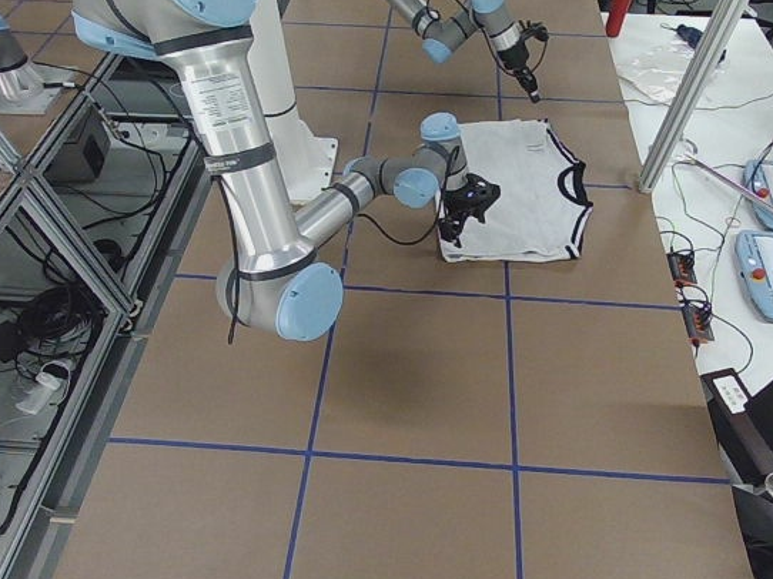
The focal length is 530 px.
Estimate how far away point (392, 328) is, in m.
1.183
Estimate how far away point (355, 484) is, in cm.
98.5
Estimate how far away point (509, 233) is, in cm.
131.6
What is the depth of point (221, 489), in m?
0.980
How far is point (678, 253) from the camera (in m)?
1.395
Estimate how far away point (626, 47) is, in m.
2.063
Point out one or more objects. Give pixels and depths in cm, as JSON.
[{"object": "clear plastic sheet", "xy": [659, 67], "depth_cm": 197.0}]
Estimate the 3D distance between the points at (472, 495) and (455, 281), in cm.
50.0
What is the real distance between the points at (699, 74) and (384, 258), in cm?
81.1
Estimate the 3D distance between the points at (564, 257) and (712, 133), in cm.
90.4
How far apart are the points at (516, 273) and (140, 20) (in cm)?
91.2
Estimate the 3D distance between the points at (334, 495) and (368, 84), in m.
1.312
